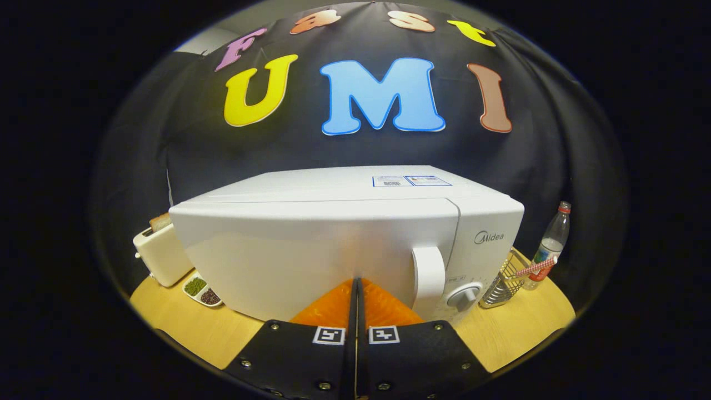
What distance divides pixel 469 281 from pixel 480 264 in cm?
2.4

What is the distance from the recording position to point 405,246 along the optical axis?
11.9cm

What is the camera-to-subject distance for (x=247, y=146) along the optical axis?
0.482m

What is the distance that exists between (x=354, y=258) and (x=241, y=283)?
14.6 cm

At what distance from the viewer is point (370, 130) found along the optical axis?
1.506ft

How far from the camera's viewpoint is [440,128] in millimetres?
427

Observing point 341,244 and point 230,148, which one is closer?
point 341,244

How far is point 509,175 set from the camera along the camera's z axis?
42.5 cm

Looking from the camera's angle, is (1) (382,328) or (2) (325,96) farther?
(2) (325,96)

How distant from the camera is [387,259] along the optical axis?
0.405ft

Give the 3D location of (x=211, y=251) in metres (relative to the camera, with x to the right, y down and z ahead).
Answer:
(-0.158, 0.054, 0.139)

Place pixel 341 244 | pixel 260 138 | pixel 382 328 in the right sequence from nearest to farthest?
pixel 382 328 < pixel 341 244 < pixel 260 138

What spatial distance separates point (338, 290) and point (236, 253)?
0.100 metres

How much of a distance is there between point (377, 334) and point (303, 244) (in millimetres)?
84

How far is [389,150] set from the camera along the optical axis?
1.554 ft

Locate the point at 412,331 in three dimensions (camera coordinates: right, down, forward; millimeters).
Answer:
(24, 66, 62)

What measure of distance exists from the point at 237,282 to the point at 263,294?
35 millimetres

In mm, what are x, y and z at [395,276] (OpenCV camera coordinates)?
(27, 62, 131)

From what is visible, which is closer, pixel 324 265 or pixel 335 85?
pixel 324 265

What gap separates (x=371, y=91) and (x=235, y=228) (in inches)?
19.80

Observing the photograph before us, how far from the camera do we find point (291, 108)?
0.446 metres

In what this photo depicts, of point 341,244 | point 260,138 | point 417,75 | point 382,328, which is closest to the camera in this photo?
point 382,328

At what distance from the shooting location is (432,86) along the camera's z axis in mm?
377
